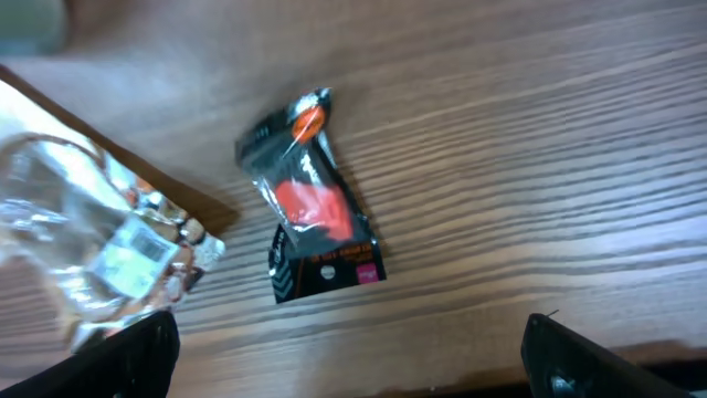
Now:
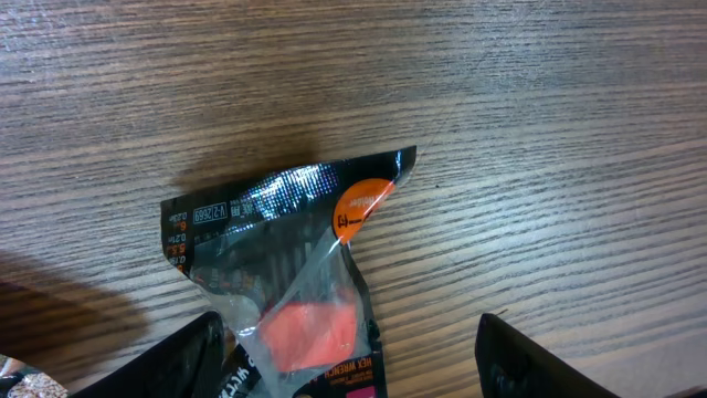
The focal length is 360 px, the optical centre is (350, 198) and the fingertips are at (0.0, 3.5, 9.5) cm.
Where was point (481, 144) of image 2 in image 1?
[410, 92]
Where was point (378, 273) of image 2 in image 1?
[363, 183]
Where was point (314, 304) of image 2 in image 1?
[301, 183]
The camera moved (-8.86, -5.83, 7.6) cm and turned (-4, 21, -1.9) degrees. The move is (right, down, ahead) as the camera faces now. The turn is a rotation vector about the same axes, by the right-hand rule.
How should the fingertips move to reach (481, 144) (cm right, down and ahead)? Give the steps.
Match in image 1: (410, 92)
Lens distortion: small
Without the rotation = (410, 92) rotated by (4, -21, 1.9) degrees = (280, 63)
Parallax in x = 280 - 481 = -201 px
Pixels from centre = 280 - 350 = -70 px
Depth = (focal length · move right - pixels from centre · move ahead) / parallax = (360 · (-8.86) - (-70) · 7.6) / (-201) = (-3189.6 - (-532)) / (-201) = -2657.6 / (-201) = 13.2 cm
Right of the camera = (x - centre x) · depth / focal length = (481 - 350) · 13.2 / 360 = 4.8 cm
Down from the camera = (y - centre y) · depth / focal length = (144 - 198) · 13.2 / 360 = -2.0 cm
Offset = (right, down, depth) - fingertips = (4.8, -2.0, 13.2) - (0.0, 3.5, 9.5) = (4.8, -5.5, 3.7) cm
Is that point where the fingertips would close? no
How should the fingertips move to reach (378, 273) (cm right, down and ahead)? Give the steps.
Match in image 1: (363, 183)
Lens distortion: small
Without the rotation = (363, 183) rotated by (4, -21, 1.9) degrees = (227, 154)
Parallax in x = 227 - 378 = -151 px
Pixels from centre = 227 - 350 = -123 px
Depth = (focal length · move right - pixels from centre · move ahead) / parallax = (360 · (-8.86) - (-123) · 7.6) / (-151) = (-3189.6 - (-934.8)) / (-151) = -2254.8 / (-151) = 14.9 cm
Right of the camera = (x - centre x) · depth / focal length = (378 - 350) · 14.9 / 360 = 1.2 cm
Down from the camera = (y - centre y) · depth / focal length = (273 - 198) · 14.9 / 360 = 3.1 cm
Offset = (right, down, depth) - fingertips = (1.2, 3.1, 14.9) - (0.0, 3.5, 9.5) = (1.2, -0.4, 5.4) cm
Is that point where the fingertips would close? no
